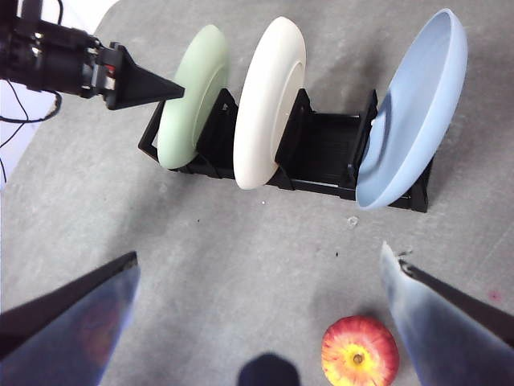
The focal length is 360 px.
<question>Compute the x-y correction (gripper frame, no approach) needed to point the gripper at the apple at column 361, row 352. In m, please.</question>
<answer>0.087 m to the right, then 0.178 m down</answer>
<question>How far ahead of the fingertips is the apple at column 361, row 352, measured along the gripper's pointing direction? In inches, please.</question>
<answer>5.3 in</answer>
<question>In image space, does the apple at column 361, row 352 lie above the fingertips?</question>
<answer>no</answer>
